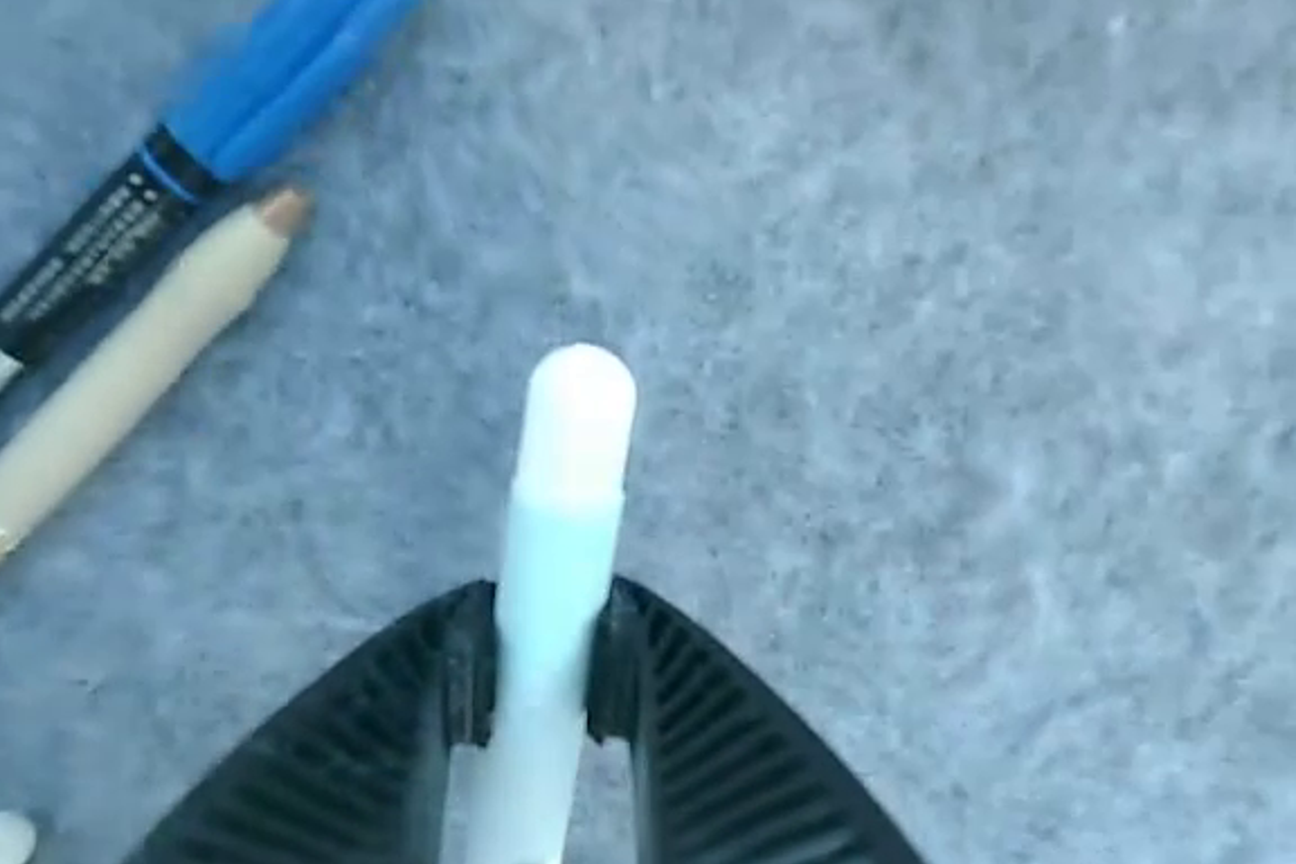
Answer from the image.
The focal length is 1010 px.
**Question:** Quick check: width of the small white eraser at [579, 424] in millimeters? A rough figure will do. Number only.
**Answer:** 12

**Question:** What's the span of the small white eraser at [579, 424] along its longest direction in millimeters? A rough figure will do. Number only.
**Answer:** 18

